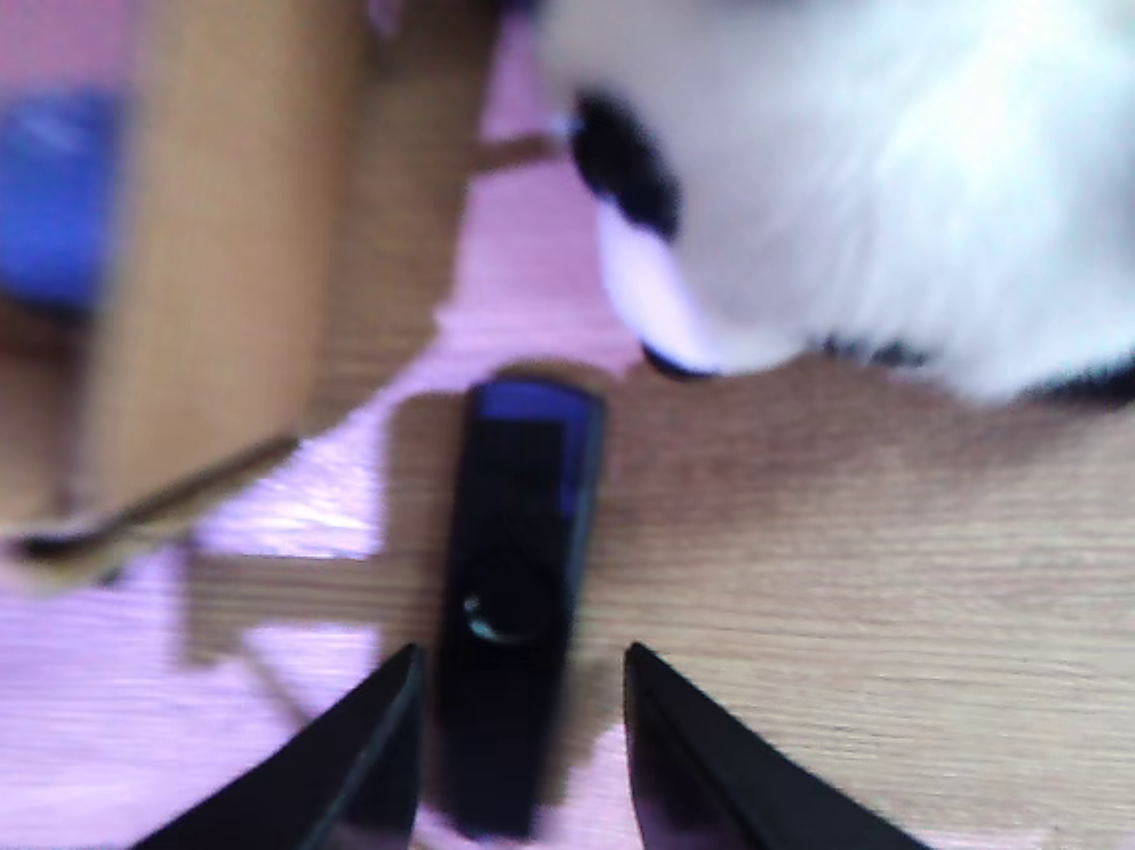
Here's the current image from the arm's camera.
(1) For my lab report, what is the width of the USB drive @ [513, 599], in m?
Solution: 0.019
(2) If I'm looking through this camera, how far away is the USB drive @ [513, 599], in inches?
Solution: 5.2
